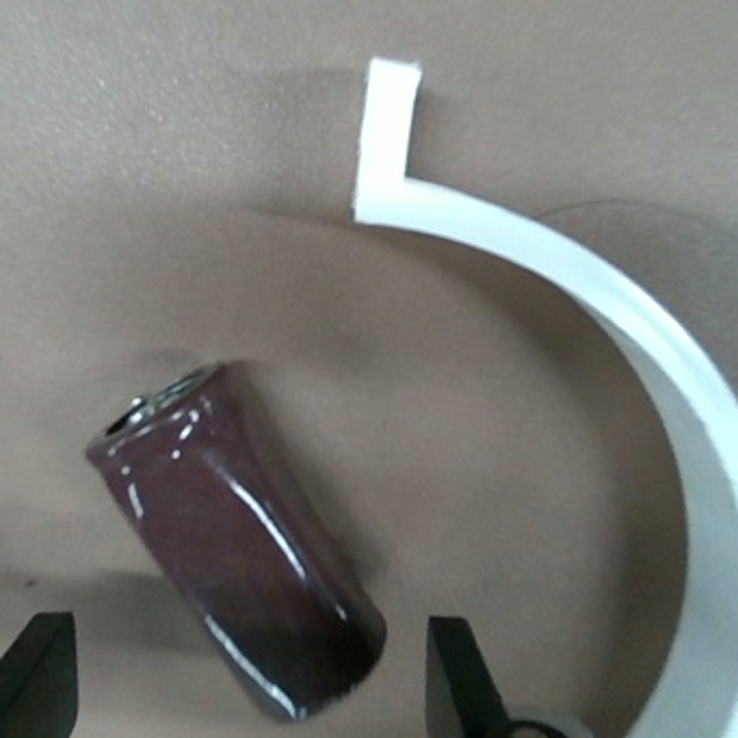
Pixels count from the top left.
If the white curved bracket is tapped gently on its left side as the camera sees it, so it shifts a bit, are the electrolytic capacitor and the white curved bracket closer together or further apart afterwards? Format: JSON Answer: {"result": "further apart"}
If you cut the photo in half but wanted to keep the white curved bracket, which half would you keep, left or right? Format: JSON Answer: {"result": "right"}
If the electrolytic capacitor were nudged away from the picture's centre line, which way would it travel, left or right? Format: JSON Answer: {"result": "left"}
Sweeping upward from the bottom border of the picture, would the white curved bracket be reached after the electrolytic capacitor? Format: JSON Answer: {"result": "yes"}
